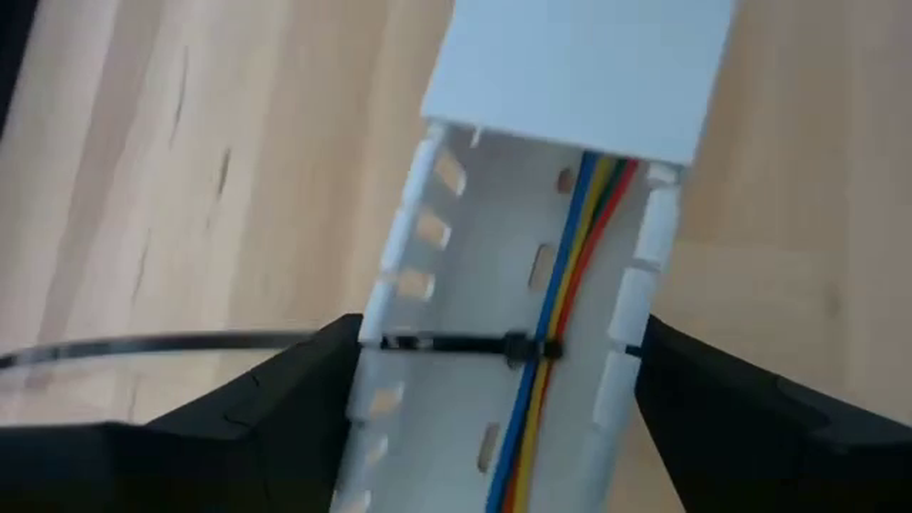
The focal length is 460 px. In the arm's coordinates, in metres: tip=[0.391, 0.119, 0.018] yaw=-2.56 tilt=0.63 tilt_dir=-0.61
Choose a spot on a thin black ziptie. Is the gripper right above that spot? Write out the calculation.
Thin black ziptie: pixel (426, 344)
Where the gripper would land: (505, 343)
Gap right in the image: about -0.017 m
Gap up in the image: about -0.001 m
Image right, in the arm's axes = (cos(yaw), sin(yaw)) = (cos(-2.56), sin(-2.56)) = (-0.836, -0.549)
Image up, in the arm's axes = (-sin(yaw), cos(yaw)) = (0.549, -0.836)
Move = gap right * image right + gap up * image up = -0.017 * (-0.836, -0.549) + (-0.001) * (0.549, -0.836) = (0.014, 0.010) m
Goal = tip + move = (0.391, 0.119) + (0.014, 0.010) = (0.405, 0.129) m
Distance to move = sqrt(0.014^2 + 0.010^2) = 0.017 m
Lined up (within 0.02 m)? 0.017 < 0.02, so yes
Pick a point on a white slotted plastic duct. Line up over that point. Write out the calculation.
White slotted plastic duct: pixel (470, 285)
Where the gripper would land: (505, 343)
Gap right in the image: about -0.007 m
Gap up in the image: about 0.014 m
Image right, in the arm's axes = (cos(yaw), sin(yaw)) = (cos(-2.56), sin(-2.56)) = (-0.836, -0.549)
Image up, in the arm's axes = (-sin(yaw), cos(yaw)) = (0.549, -0.836)
Move = gap right * image right + gap up * image up = -0.007 * (-0.836, -0.549) + 0.014 * (0.549, -0.836) = (0.014, -0.008) m
Goal = tip + move = (0.391, 0.119) + (0.014, -0.008) = (0.405, 0.111) m
Distance to move = sqrt(0.014^2 + (-0.008)^2) = 0.016 m
Lined up before the move (within 0.02 m)? 0.016 < 0.02, so yes
